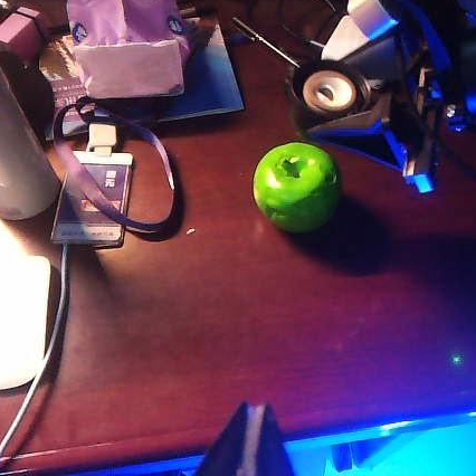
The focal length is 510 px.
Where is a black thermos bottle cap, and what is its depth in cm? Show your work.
Location: (326, 91)
Edge pixels: (291, 103), (366, 80)
Size in pixels = √((366 − 291)² + (103 − 80)²) = 78 px
Physical size ≈ 6.2 cm
Depth = focal length × physical size ÷ size in pixels = 510 × 6.2 ÷ 78 = 40.5 cm
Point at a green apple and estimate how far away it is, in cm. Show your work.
Location: (296, 187)
Edge pixels: (254, 176), (338, 197)
Size in pixels = √((338 − 254)² + (197 − 176)²) = 87 px
Physical size ≈ 7.8 cm
Depth = focal length × physical size ÷ size in pixels = 510 × 7.8 ÷ 87 = 45.7 cm
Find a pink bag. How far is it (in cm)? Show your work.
Location: (127, 34)
Edge pixels: (73, 38), (185, 30)
Size in pixels = √((185 − 73)² + (38 − 30)²) = 112 px
Physical size ≈ 11.6 cm
Depth = focal length × physical size ÷ size in pixels = 510 × 11.6 ÷ 112 = 52.8 cm
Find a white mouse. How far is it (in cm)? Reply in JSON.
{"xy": [3, 321], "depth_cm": 40.9}
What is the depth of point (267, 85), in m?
0.596
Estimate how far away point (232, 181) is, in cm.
51.8
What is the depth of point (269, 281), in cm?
46.0
